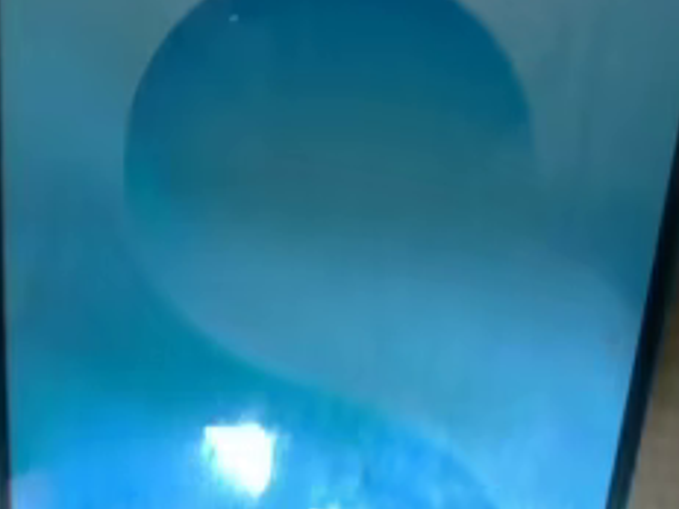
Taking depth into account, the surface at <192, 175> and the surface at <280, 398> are 1.1 in apart.
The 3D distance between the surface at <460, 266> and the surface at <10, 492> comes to 2.4 in.
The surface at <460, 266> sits 4.1 in from the camera.
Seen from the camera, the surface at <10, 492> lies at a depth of 4.4 in.
